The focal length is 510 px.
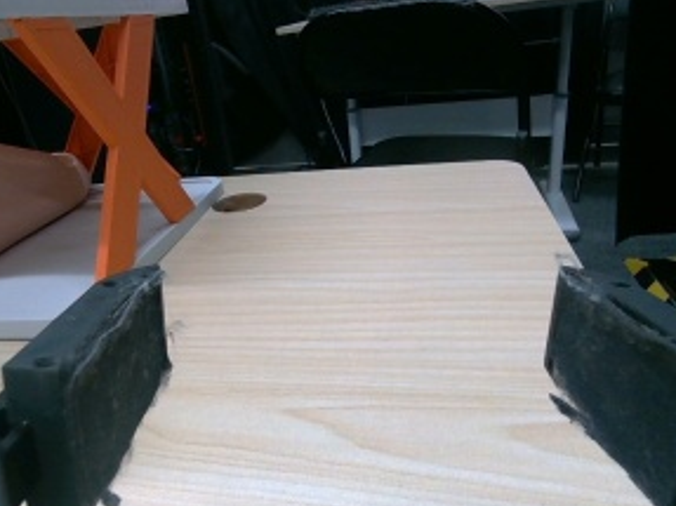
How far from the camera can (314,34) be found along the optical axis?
990 millimetres

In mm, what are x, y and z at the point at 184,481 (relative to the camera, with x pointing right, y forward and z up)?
(-56, 183, -84)

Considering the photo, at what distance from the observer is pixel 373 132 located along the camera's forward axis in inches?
80.19

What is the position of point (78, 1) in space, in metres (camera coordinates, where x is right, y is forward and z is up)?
(-0.145, 0.278, 0.141)

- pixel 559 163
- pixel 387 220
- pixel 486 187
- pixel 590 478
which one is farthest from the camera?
pixel 559 163

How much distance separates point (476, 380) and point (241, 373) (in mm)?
105

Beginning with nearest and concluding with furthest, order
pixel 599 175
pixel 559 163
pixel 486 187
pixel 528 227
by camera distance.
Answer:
pixel 528 227
pixel 486 187
pixel 559 163
pixel 599 175

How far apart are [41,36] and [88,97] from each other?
0.04 metres

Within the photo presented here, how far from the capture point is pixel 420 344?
9.64 inches

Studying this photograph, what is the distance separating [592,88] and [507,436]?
2.08m

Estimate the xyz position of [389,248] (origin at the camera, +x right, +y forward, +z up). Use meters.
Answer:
(0.034, 0.343, 0.003)

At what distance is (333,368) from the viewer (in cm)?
23.5

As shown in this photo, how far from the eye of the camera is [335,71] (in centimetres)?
104.6

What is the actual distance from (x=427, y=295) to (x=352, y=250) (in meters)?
0.08

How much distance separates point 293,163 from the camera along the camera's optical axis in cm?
239.1

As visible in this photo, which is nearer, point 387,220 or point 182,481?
point 182,481

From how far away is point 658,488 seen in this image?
0.234ft

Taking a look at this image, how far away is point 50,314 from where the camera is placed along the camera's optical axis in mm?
277

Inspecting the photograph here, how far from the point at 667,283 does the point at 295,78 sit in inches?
59.82

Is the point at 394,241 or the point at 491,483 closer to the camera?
the point at 491,483

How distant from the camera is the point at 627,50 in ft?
3.61

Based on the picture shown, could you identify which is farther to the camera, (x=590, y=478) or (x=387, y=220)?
(x=387, y=220)
